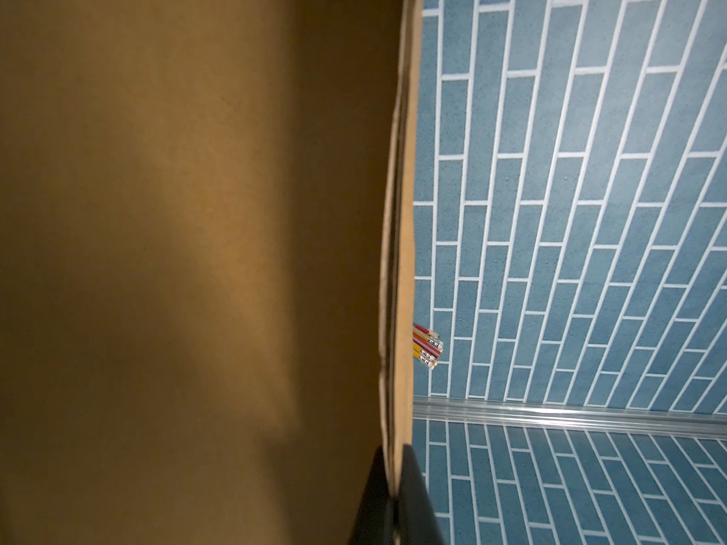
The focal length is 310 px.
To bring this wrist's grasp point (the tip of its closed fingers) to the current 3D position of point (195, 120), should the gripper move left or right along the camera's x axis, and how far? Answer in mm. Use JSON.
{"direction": "left", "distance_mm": 60}

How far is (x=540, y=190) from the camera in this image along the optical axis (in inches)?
17.33

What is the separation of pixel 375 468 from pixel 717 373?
810 mm

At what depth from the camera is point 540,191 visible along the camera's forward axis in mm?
441

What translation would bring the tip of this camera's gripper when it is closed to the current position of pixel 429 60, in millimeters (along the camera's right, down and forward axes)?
(80, -309, 310)

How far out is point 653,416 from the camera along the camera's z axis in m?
0.58

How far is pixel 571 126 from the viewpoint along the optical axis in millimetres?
397

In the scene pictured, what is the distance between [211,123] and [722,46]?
55.0 cm

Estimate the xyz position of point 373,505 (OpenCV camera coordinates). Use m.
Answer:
(0.003, 0.050, 0.068)

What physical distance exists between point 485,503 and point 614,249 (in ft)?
1.51

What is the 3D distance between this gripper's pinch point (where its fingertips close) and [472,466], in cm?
60.2

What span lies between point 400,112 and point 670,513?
775mm

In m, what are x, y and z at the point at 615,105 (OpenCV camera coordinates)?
(0.325, -0.201, 0.375)

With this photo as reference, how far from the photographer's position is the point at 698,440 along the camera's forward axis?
55.8 cm

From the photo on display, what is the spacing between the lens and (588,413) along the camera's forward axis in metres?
0.61

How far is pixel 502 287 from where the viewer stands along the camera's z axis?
52.4 centimetres

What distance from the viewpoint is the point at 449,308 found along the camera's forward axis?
22.25 inches

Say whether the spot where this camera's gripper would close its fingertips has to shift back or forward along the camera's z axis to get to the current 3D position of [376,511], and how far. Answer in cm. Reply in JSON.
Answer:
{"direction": "back", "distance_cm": 2.6}

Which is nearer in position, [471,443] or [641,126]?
[641,126]

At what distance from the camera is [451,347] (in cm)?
60.8

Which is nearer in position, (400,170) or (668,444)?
(400,170)

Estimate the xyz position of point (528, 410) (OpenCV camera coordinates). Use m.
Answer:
(0.361, 0.283, 0.630)

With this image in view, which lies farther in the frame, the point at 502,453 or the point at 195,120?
the point at 502,453

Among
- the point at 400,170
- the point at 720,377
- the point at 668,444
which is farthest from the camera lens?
the point at 668,444

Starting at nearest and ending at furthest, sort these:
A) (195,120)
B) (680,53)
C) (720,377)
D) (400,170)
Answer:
(400,170) < (195,120) < (680,53) < (720,377)

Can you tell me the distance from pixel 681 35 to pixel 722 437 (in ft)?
2.34

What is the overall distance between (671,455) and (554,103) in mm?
672
